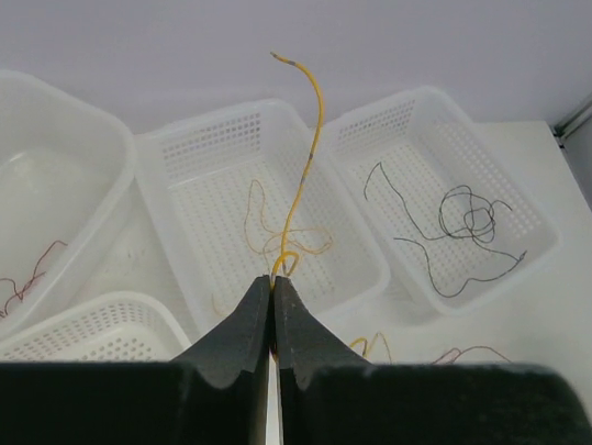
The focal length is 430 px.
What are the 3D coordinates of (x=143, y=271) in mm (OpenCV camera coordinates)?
(-231, 74, 629)

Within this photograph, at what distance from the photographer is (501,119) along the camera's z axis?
2.988 ft

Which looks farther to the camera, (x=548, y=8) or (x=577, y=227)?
(x=577, y=227)

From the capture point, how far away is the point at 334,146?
714mm

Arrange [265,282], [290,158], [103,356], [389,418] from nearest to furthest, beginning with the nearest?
[389,418], [265,282], [103,356], [290,158]

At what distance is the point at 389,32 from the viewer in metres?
0.65

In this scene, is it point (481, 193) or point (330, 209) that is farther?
point (481, 193)

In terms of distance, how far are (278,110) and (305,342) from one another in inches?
25.31

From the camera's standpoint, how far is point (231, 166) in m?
0.74

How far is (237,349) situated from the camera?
0.08 meters

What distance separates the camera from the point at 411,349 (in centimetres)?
64.5

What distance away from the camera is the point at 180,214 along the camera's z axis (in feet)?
2.23

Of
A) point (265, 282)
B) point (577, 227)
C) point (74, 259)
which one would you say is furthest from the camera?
point (577, 227)

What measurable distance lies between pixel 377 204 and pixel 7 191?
59.9cm

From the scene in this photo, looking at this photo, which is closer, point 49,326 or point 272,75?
point 49,326

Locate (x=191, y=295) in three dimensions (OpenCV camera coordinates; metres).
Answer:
(-0.131, 0.090, 0.523)

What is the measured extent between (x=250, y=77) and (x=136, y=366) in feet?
2.24

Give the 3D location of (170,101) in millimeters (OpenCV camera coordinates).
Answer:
(-203, -192, 683)

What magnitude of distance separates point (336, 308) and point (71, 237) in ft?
1.33

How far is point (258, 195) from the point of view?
0.72 meters

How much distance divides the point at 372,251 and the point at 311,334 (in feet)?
1.70

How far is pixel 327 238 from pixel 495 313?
29.5cm

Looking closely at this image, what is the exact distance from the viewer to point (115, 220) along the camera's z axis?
571mm
